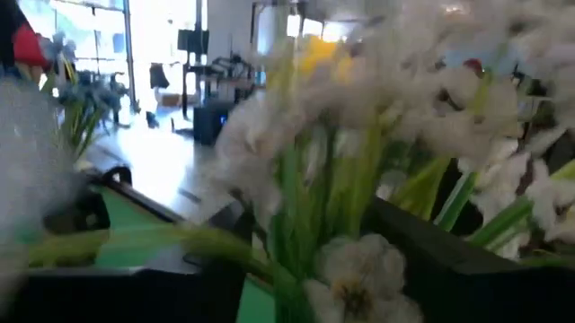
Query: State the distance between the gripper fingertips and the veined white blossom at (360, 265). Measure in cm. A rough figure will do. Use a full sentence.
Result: The gap between the jaw tips and the veined white blossom at (360, 265) is about 3 cm.
